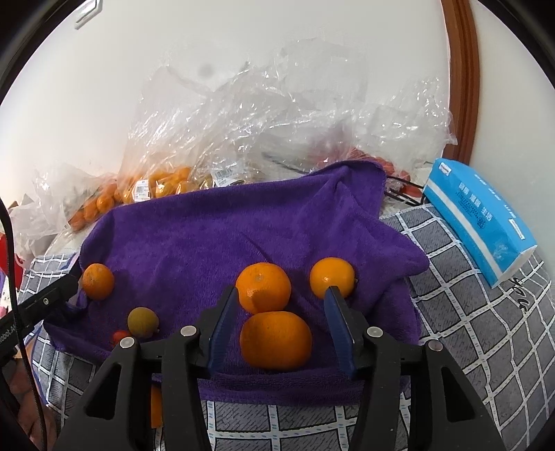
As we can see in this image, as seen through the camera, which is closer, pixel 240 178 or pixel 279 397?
pixel 279 397

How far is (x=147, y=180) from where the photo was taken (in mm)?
291

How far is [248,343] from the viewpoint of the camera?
0.352 feet

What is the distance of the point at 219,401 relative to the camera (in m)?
0.106

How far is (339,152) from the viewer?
0.823ft

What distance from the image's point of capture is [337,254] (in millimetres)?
180

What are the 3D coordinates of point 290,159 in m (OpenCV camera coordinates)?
(0.011, -0.099, 0.263)

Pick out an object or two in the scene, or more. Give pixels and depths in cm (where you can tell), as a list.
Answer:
- little red fruit (119, 336)
- blue tissue pack (482, 215)
- checked cloth (479, 333)
- purple towel (215, 226): 23.7 cm
- small greenish-brown fruit (143, 322): 12.8 cm

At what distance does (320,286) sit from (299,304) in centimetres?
2.2

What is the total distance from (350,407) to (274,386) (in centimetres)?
5.6

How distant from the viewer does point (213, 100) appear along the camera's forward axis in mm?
268

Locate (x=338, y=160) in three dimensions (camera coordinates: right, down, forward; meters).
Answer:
(0.073, -0.099, 0.259)

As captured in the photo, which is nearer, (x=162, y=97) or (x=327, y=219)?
(x=327, y=219)

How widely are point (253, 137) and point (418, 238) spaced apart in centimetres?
22.2

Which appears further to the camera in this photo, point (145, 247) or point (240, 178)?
point (240, 178)

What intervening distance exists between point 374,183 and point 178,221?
0.805ft

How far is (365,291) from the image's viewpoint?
0.137 meters

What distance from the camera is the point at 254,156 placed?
0.259 m
